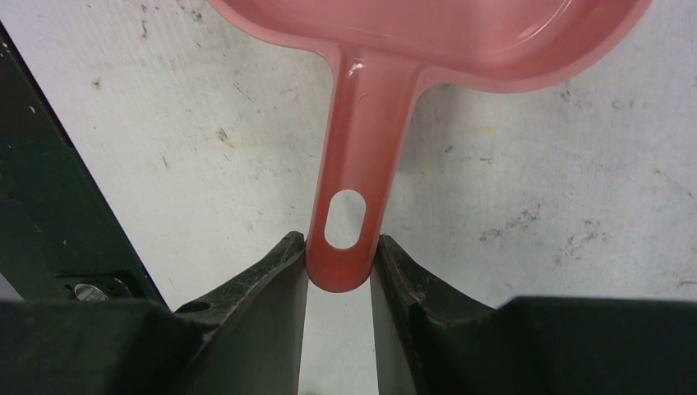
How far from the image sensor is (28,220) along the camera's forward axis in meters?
0.245

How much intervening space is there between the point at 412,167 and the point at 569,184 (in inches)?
2.72

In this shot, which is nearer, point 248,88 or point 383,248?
point 383,248

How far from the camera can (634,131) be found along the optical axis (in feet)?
0.460

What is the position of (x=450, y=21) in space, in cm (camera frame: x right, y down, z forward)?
(3.8, -6.2, 12.7)

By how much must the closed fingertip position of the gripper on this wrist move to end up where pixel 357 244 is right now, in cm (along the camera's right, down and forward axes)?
(0.7, -0.1, -1.8)

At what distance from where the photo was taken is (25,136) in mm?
209

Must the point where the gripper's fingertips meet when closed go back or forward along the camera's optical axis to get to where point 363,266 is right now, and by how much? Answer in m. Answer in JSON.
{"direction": "back", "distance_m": 0.020}

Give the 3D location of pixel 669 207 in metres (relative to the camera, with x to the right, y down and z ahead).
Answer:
(0.140, 0.005, 0.153)

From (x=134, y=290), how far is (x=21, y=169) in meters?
0.106

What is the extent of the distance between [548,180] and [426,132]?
5.8cm

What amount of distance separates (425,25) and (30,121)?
8.81 inches

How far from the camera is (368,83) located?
12.0 centimetres

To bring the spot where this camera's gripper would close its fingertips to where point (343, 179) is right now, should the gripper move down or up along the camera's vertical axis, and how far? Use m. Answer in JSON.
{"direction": "up", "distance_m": 0.024}

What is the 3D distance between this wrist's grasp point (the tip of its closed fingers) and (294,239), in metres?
0.025

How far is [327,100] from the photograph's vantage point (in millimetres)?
160

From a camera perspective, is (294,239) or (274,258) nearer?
(274,258)

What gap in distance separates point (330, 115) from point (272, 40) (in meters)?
0.031

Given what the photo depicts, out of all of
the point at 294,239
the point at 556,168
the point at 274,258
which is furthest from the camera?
the point at 556,168

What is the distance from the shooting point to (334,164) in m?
0.127

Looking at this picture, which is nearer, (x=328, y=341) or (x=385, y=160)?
(x=385, y=160)

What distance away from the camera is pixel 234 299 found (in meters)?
0.077

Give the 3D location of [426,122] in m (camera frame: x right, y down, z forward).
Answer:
(0.035, -0.033, 0.156)

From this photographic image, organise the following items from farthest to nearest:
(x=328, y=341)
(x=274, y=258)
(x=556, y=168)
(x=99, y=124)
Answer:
(x=328, y=341), (x=99, y=124), (x=556, y=168), (x=274, y=258)

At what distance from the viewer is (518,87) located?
0.111 meters

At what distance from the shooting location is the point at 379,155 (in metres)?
0.125

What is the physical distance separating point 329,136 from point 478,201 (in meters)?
0.086
